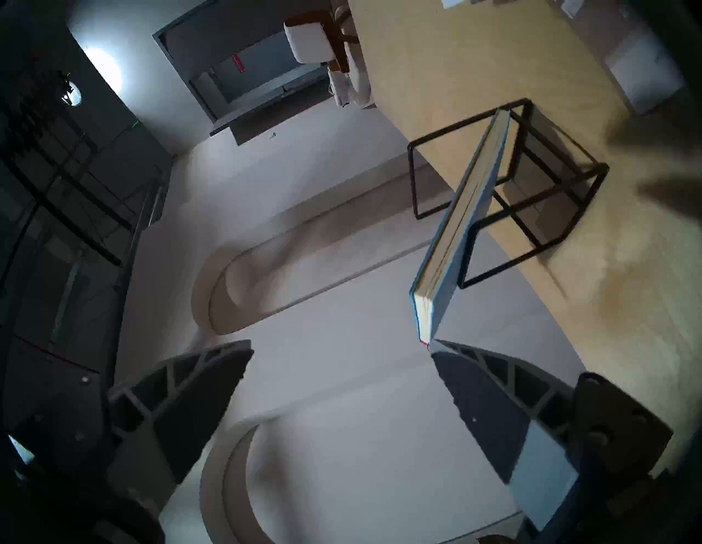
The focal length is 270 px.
(1) Which one's nearer, the spot at (x=270, y=161) or the spot at (x=285, y=408)?
Solution: spot at (x=285, y=408)
(2) The spot at (x=230, y=367) is how far from the spot at (x=270, y=161)? Answer in cm.
Solution: 256
(3) Quick one: the spot at (x=205, y=74) or the spot at (x=385, y=518), which is farther out from the camera?
Solution: spot at (x=205, y=74)
(4) How far into the scene is the spot at (x=311, y=333), counting from the camera? Answer in cm.
Solution: 137
